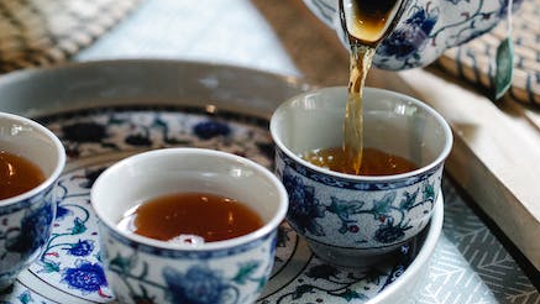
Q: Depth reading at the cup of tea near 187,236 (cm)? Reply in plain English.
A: I'd estimate 62.8 cm.
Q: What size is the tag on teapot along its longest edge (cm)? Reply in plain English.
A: About 2.9 cm.
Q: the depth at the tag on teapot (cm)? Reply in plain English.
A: That's 74.1 cm.
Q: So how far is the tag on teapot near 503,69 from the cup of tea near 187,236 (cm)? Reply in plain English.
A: Close to 17.9 cm.
